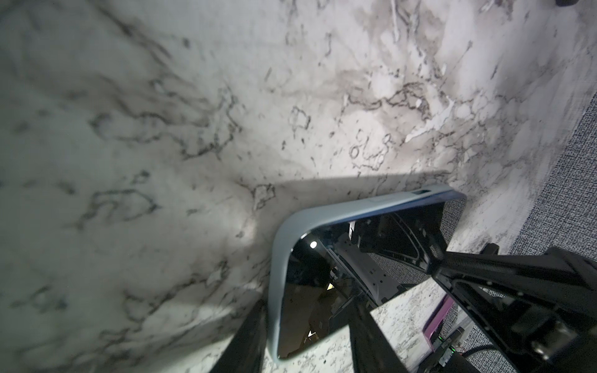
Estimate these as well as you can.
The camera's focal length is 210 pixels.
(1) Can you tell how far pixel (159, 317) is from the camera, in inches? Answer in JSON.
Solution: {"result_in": 3}
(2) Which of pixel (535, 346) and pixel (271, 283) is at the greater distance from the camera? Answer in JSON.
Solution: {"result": "pixel (535, 346)"}
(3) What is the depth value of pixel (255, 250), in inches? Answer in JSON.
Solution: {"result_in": 3}
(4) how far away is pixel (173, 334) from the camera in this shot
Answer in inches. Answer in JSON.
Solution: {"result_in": 3}
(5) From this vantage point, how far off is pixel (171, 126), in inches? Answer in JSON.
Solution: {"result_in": 2}
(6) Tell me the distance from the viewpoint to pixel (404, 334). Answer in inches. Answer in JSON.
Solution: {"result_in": 10}
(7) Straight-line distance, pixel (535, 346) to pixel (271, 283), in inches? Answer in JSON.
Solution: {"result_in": 7}
